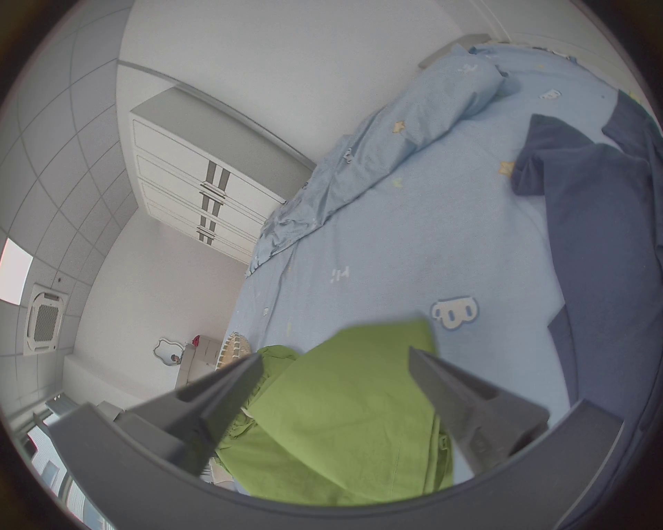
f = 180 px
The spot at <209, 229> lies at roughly 179cm from the camera.
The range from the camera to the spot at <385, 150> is 37cm.
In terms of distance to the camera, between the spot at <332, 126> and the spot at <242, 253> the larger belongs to the spot at <242, 253>.
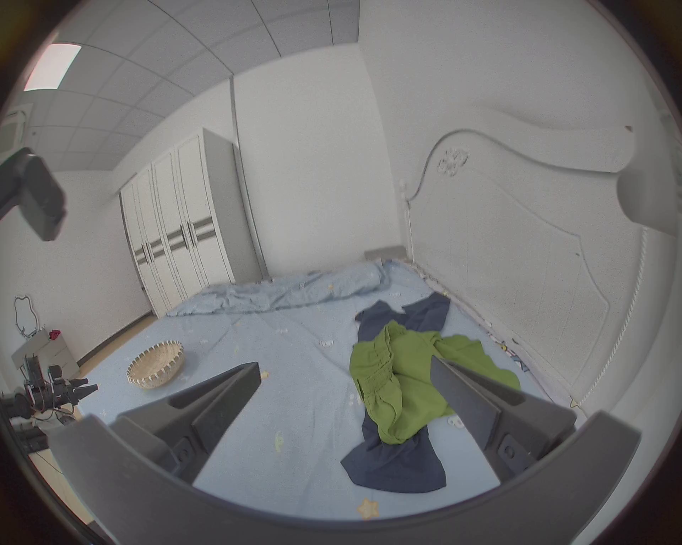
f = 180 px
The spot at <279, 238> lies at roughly 194cm from the camera.
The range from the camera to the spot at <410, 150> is 91cm.
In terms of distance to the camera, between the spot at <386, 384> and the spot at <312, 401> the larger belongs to the spot at <312, 401>.
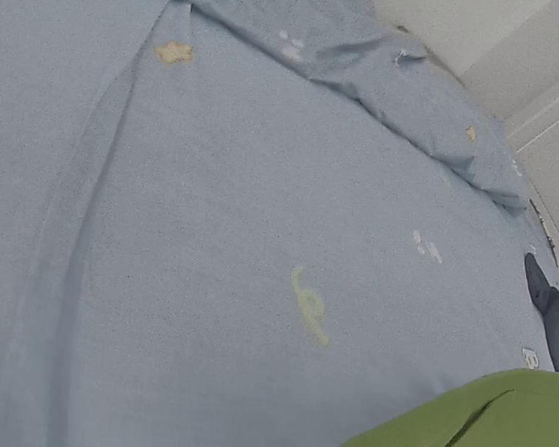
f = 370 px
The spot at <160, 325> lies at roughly 16cm from the camera.
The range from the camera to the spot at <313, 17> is 46cm.
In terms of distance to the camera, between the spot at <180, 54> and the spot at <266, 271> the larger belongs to the spot at <180, 54>.
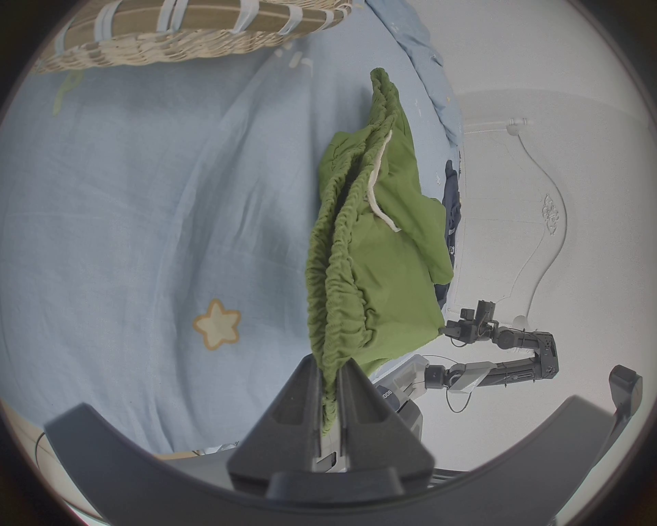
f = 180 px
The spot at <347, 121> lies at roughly 17cm from the camera.
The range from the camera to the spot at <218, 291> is 11cm.
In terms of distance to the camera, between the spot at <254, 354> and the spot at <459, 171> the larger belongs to the spot at <459, 171>.
